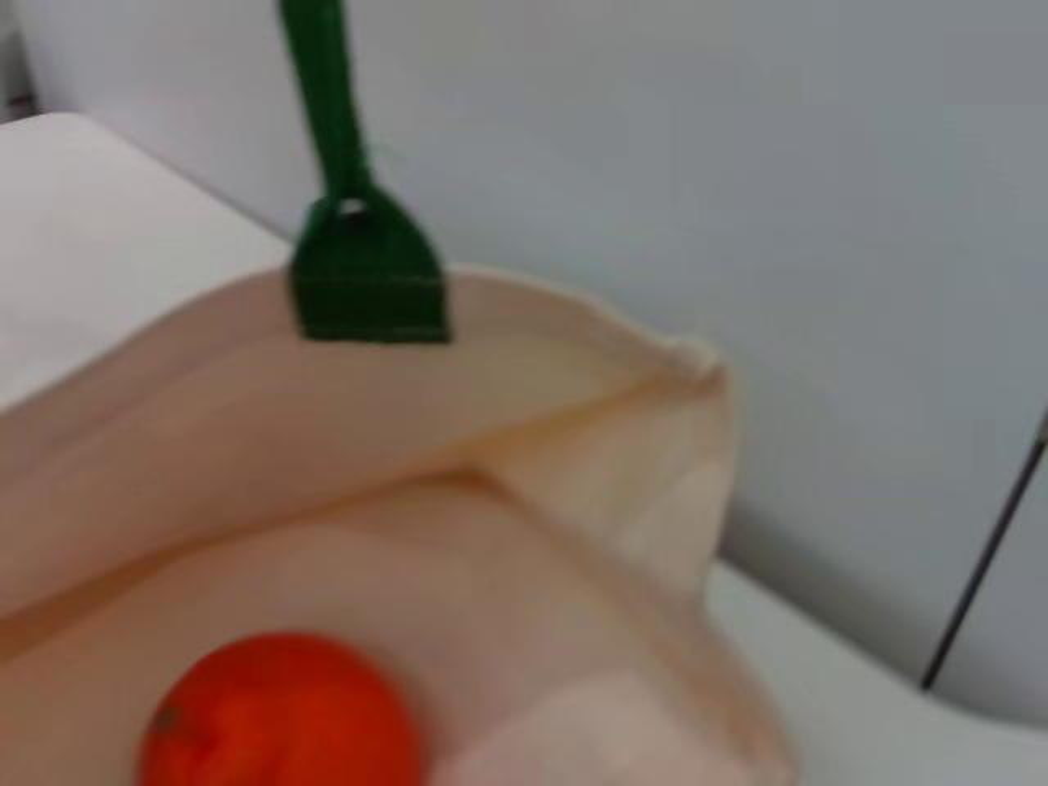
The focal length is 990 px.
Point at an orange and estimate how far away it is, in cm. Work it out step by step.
Location: (282, 708)
Edge pixels: (158, 709), (405, 709)
Size in the image = 405 − 158 = 247 px
Real size ≈ 8.2 cm
Distance = focal length × real size ÷ size in the image = 990 × 8.2 ÷ 247 = 32.9 cm
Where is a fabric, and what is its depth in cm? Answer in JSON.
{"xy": [488, 508], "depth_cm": 42.8}
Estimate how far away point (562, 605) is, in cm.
39.4
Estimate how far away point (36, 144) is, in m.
0.710
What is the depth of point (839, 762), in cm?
35.7
